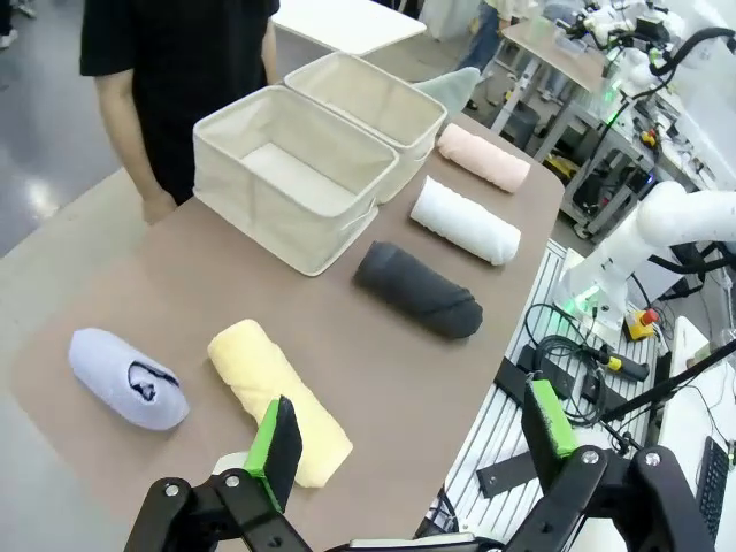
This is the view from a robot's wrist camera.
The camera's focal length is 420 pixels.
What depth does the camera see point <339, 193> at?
37.3 centimetres

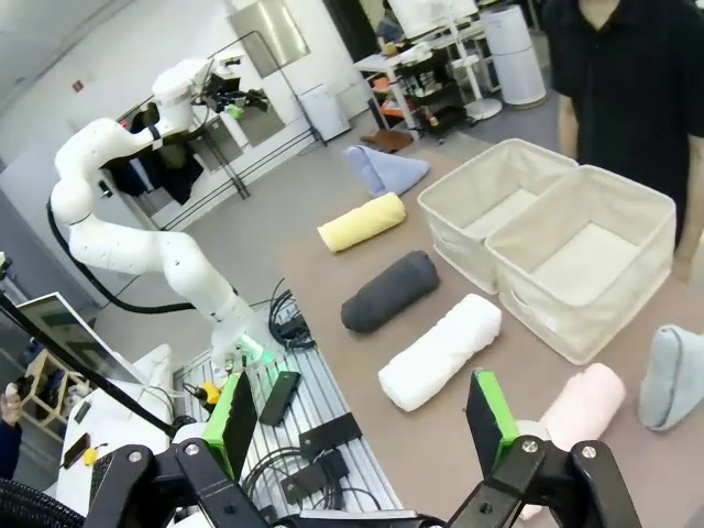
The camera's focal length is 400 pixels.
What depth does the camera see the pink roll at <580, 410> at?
43.6 centimetres

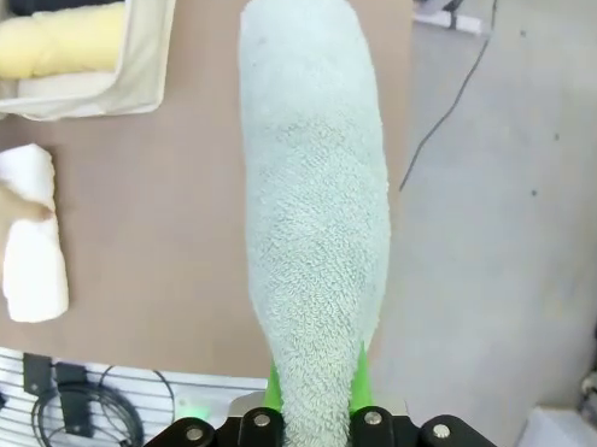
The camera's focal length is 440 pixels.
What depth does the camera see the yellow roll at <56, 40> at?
41.2 centimetres

